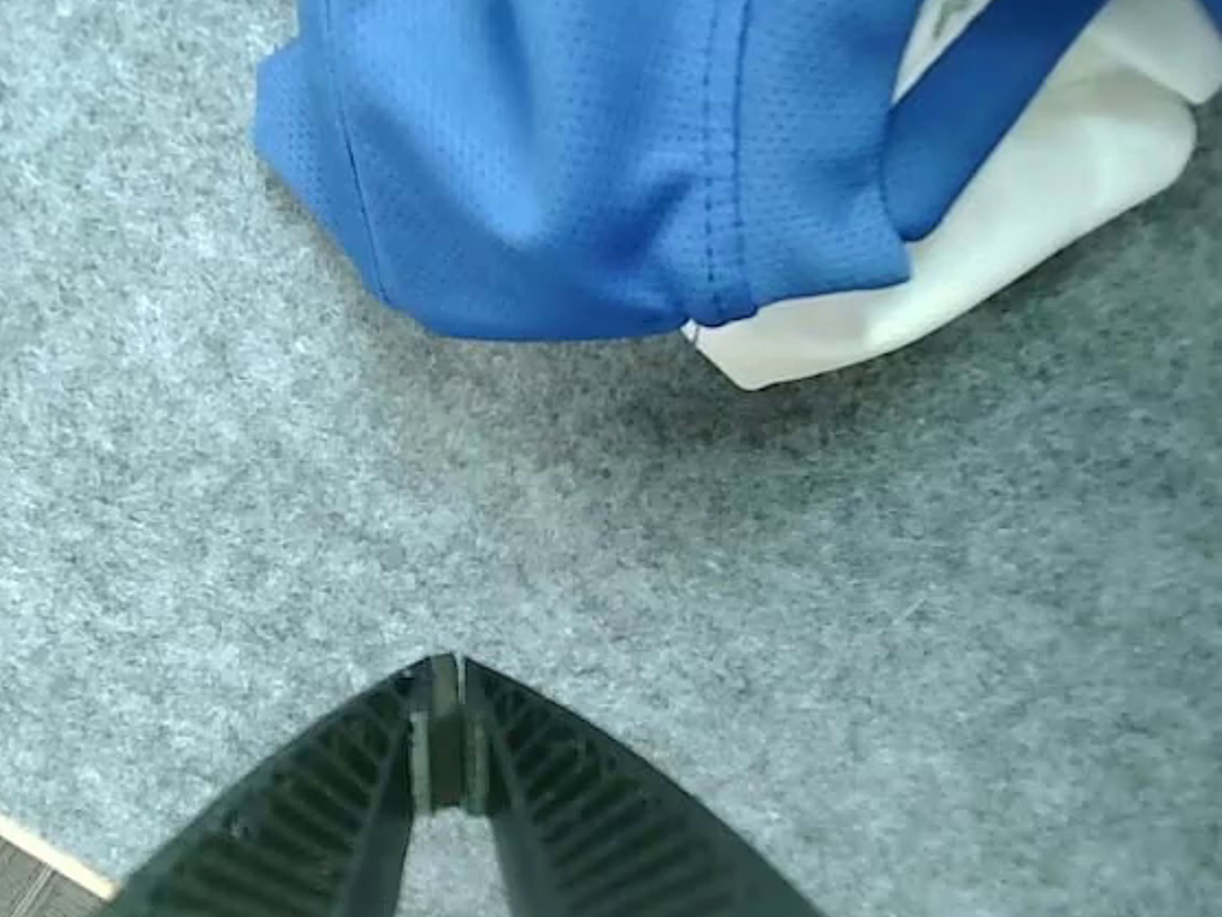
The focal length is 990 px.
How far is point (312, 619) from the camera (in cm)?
19.3
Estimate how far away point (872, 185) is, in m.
0.13
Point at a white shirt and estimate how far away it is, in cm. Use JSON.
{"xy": [1049, 183], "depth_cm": 14.1}
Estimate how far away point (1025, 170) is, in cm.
13.9
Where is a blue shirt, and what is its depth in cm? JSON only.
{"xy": [608, 139], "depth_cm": 11.8}
